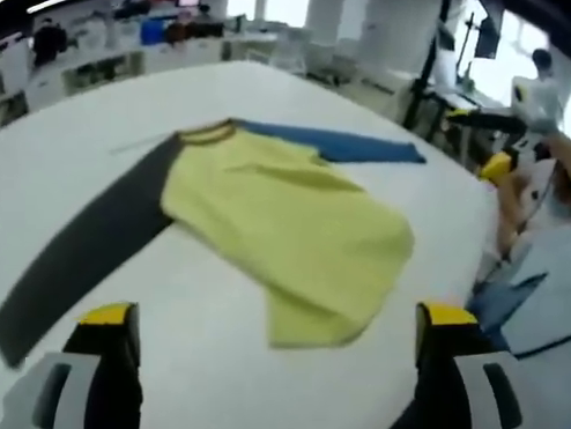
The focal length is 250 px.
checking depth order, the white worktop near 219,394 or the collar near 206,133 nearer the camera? The white worktop
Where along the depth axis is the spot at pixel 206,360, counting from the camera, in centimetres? 18.1 cm
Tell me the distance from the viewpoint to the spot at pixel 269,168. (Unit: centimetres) 37.8 cm
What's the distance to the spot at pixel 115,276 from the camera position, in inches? 8.4 in
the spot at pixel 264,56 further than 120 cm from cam Yes
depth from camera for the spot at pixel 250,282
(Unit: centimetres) 24.6 cm
